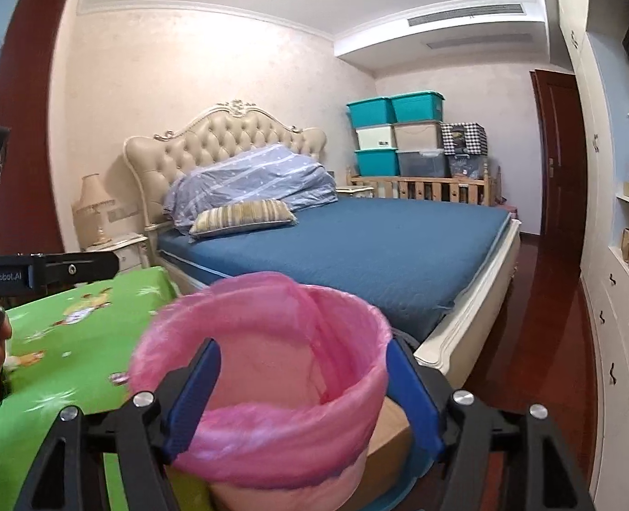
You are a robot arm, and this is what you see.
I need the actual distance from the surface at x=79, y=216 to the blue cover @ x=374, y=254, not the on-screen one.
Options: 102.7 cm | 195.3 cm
195.3 cm

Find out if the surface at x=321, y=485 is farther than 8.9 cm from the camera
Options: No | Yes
Yes

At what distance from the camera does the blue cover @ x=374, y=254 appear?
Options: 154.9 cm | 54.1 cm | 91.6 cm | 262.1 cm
91.6 cm

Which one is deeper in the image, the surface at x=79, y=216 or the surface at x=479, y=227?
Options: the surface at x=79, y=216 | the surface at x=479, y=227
the surface at x=79, y=216

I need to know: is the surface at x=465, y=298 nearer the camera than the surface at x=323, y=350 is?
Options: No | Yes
No

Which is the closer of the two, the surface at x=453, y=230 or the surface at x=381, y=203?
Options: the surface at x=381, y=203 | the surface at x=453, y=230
the surface at x=453, y=230

